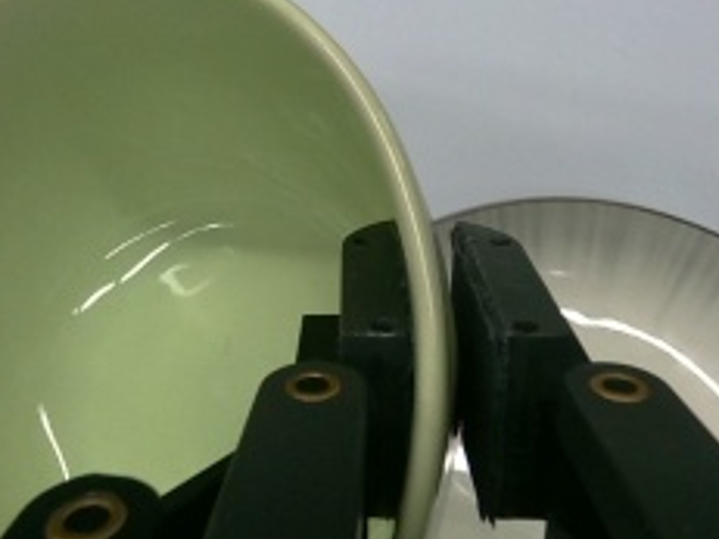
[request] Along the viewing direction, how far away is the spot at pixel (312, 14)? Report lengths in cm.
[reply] 30.0 centimeters
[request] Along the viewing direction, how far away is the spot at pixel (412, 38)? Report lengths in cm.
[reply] 28.5 centimeters
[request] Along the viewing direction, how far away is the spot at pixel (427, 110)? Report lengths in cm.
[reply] 26.7 centimeters
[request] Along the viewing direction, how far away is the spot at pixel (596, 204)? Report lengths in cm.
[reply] 20.7 centimeters
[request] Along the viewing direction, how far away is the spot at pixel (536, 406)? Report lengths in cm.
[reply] 7.4 centimeters
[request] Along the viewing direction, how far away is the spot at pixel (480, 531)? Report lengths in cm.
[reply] 20.0 centimeters
